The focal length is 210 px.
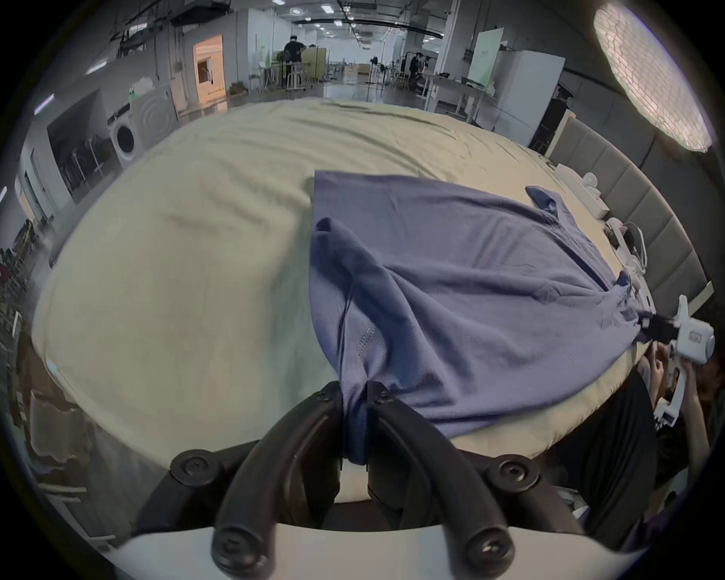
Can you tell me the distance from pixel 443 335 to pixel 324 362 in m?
0.09

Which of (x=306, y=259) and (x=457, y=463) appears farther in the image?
(x=306, y=259)

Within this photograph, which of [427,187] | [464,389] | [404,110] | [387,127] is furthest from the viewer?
[404,110]

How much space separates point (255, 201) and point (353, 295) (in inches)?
7.28

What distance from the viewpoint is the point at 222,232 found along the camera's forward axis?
19.9cm

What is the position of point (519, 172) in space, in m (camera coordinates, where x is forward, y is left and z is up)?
(0.455, -0.458, 0.348)

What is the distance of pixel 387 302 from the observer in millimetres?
152

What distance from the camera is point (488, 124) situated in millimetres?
2535

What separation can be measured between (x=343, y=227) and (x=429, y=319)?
0.11m

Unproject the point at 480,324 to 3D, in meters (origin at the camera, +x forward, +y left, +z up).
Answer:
(0.172, -0.105, -0.030)

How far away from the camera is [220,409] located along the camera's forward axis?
116 mm

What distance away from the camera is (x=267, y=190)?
0.24 m

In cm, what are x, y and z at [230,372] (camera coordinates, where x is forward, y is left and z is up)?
(13.1, 9.8, -6.0)

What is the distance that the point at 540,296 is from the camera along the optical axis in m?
0.20

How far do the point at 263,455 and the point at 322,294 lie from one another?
0.12 m

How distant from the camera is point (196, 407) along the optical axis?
0.11 m

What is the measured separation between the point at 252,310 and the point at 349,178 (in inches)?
8.26

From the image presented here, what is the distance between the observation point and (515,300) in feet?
0.64

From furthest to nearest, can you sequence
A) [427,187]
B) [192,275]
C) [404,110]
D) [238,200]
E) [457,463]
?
1. [404,110]
2. [427,187]
3. [238,200]
4. [192,275]
5. [457,463]

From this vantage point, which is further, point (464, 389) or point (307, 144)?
point (307, 144)

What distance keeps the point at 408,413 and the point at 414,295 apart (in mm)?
107

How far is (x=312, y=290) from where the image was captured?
162 millimetres

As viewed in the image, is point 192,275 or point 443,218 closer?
point 192,275
